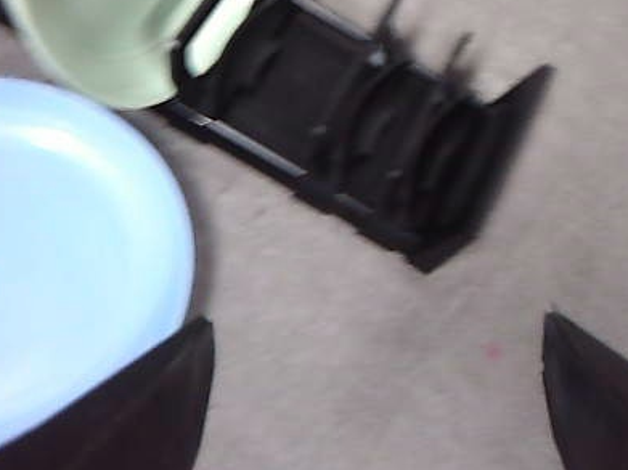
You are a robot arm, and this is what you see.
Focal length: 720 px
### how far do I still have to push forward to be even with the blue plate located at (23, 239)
23.0 cm in the pointing direction.

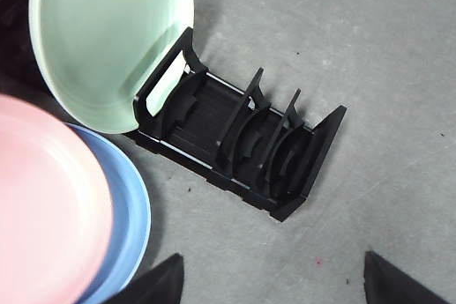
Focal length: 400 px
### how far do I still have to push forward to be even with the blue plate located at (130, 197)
24.1 cm in the pointing direction.

